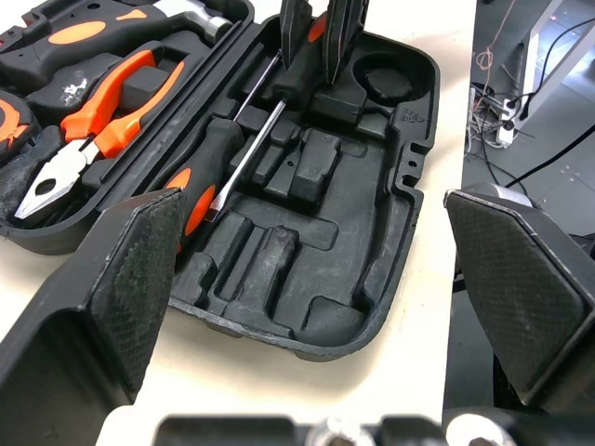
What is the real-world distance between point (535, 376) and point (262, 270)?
13.0 centimetres

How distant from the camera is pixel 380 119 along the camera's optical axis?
0.833 ft

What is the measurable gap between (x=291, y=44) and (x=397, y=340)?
0.629ft

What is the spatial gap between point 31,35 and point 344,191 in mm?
233

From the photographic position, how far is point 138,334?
69 millimetres

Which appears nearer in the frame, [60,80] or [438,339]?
[438,339]

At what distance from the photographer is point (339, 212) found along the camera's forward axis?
215 millimetres

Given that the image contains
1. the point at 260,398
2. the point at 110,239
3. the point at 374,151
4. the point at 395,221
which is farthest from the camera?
the point at 374,151

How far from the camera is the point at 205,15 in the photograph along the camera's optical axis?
281 millimetres

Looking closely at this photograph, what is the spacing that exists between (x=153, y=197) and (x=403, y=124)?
194 millimetres

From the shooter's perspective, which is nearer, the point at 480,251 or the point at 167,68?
the point at 480,251

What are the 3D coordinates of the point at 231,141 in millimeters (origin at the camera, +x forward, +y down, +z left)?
(215, -47, 39)

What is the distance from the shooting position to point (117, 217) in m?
0.071

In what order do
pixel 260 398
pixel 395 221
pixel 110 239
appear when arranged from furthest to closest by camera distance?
pixel 395 221 → pixel 260 398 → pixel 110 239

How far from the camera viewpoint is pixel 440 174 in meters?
0.250

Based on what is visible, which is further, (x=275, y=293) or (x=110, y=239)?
(x=275, y=293)

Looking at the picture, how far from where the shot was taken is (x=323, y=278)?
191 mm

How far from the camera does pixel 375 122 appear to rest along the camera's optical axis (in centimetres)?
25.2

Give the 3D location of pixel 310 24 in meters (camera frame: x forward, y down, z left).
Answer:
(0.254, -0.137, -0.008)

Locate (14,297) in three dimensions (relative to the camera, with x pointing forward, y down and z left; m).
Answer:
(0.182, 0.038, 0.142)

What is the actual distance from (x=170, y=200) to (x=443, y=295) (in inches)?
6.24

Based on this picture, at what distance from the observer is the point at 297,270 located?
0.629ft
